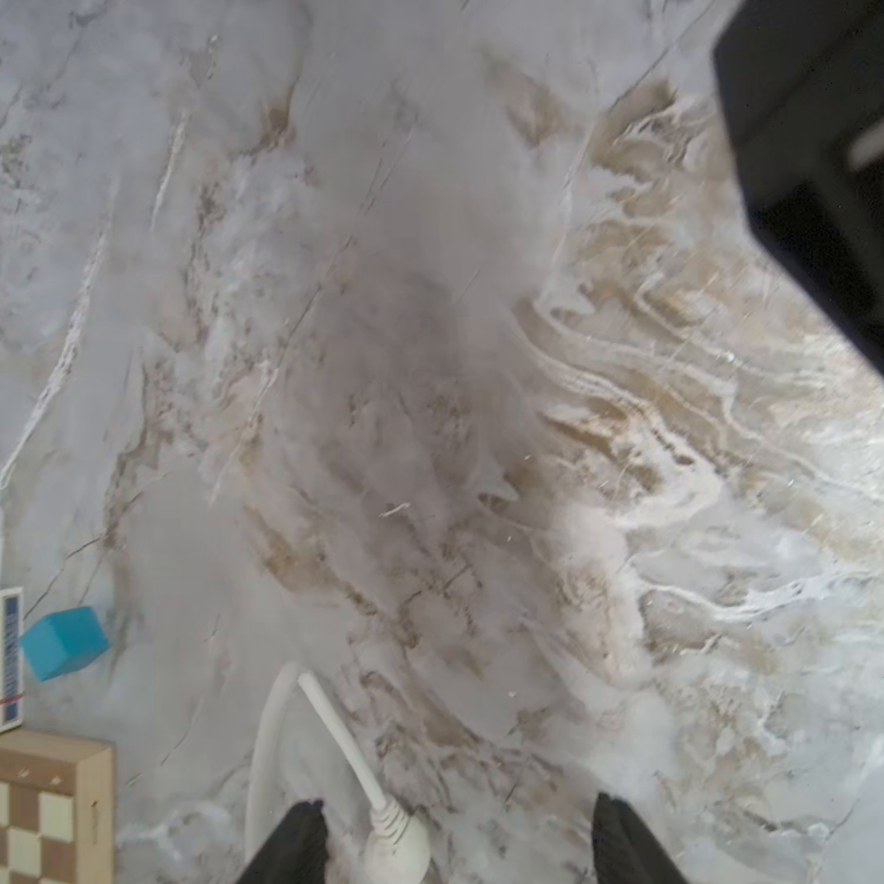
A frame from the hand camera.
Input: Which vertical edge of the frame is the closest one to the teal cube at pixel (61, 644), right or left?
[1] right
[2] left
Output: 2
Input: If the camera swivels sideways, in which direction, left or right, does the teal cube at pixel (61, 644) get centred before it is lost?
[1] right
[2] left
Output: 2
